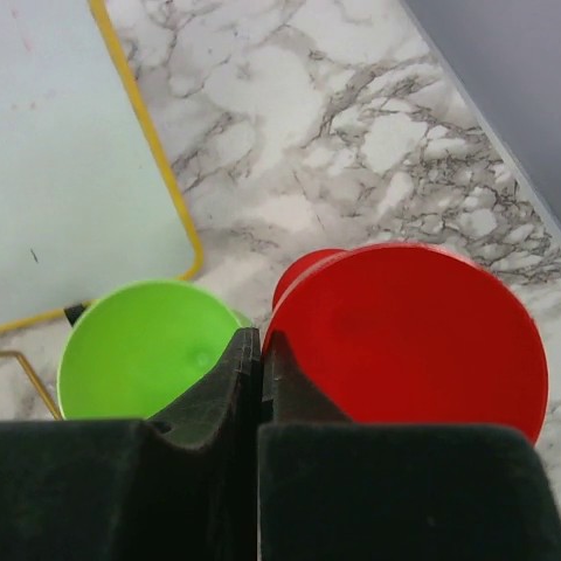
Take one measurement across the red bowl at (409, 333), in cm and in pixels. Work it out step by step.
True size ≈ 8.7 cm
Edges: (272, 320), (542, 351)
Apparent size = sqrt((542 - 272)^2 + (351 - 320)^2) = 272 px
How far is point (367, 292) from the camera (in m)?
0.169
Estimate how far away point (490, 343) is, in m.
0.157
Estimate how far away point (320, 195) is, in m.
0.366
